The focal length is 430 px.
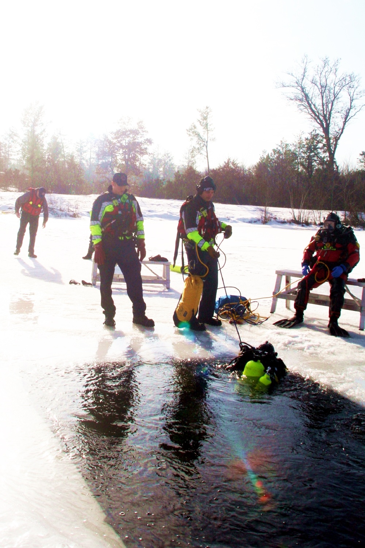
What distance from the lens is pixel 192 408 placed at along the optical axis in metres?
3.11

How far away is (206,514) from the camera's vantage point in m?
2.03

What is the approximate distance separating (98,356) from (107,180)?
43.4m

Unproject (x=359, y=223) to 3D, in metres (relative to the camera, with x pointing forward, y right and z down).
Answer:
(21.72, 8.98, -2.59)

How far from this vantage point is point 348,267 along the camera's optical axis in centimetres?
539

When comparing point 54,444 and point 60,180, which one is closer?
point 54,444

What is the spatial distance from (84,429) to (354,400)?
2086 mm

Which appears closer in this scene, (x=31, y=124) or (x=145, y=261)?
(x=145, y=261)

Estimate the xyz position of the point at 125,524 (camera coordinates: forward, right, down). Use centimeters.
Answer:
(194, -26, 113)

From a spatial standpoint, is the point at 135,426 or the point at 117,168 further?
the point at 117,168

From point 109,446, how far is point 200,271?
9.49 feet

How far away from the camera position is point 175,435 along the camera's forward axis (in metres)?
2.72

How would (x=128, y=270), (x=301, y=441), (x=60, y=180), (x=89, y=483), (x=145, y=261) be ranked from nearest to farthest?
(x=89, y=483) → (x=301, y=441) → (x=128, y=270) → (x=145, y=261) → (x=60, y=180)

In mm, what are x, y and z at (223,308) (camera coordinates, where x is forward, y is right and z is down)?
(5973, 574, 477)

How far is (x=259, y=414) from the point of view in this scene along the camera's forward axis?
307 cm

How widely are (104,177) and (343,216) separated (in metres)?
27.6

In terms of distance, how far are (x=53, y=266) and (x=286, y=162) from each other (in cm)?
2786

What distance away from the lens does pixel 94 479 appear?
224 centimetres

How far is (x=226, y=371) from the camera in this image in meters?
3.91

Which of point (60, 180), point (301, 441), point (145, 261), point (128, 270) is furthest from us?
point (60, 180)

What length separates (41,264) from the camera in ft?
31.0

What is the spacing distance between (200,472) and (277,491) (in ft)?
1.37

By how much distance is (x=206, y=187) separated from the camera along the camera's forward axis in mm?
5125
